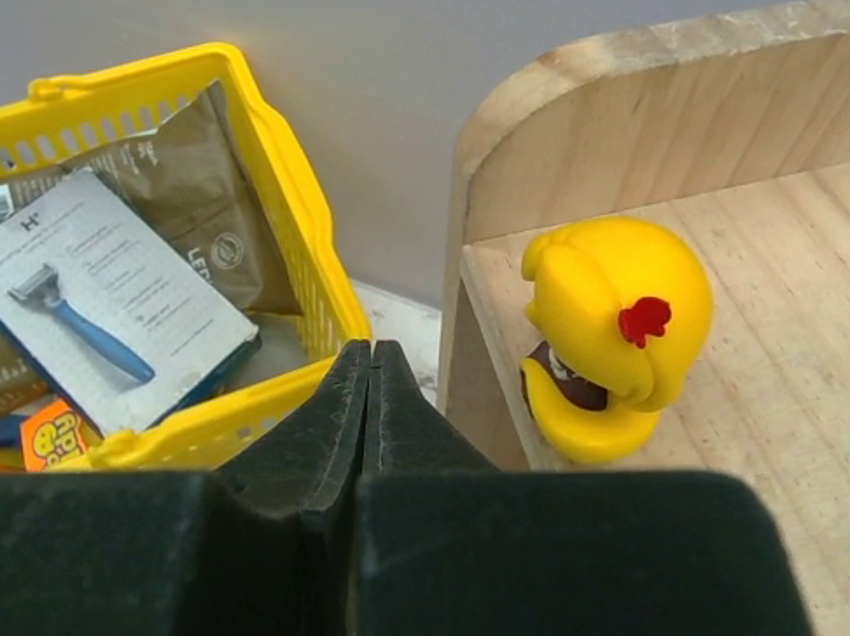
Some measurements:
1. How wide is the yellow toy seen at (620, 310) from the gripper's point of view?
approximately 28 millimetres
